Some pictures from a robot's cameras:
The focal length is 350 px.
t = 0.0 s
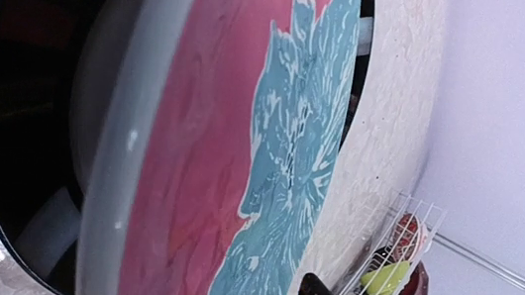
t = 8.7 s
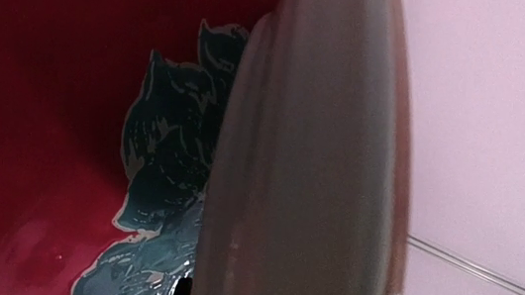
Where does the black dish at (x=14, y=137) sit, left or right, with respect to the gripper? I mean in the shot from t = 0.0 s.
left

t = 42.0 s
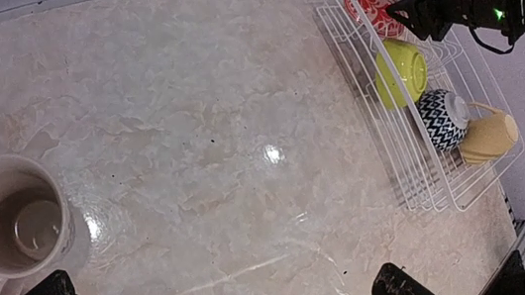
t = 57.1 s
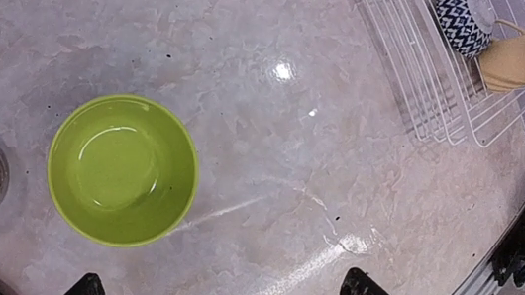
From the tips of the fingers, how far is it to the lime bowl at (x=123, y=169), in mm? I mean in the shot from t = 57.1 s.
206

